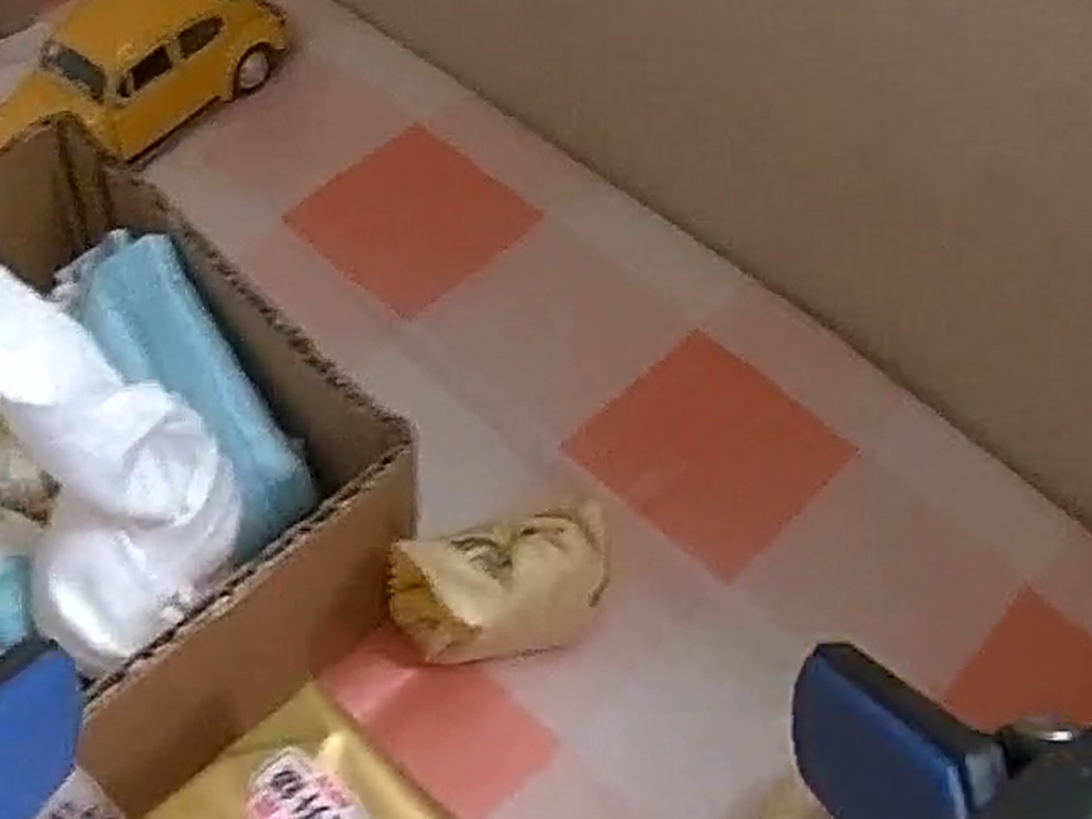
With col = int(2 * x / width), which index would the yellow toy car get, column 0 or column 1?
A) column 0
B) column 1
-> A
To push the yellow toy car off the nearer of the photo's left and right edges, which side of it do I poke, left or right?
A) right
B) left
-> A
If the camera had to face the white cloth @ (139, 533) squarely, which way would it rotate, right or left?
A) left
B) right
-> A
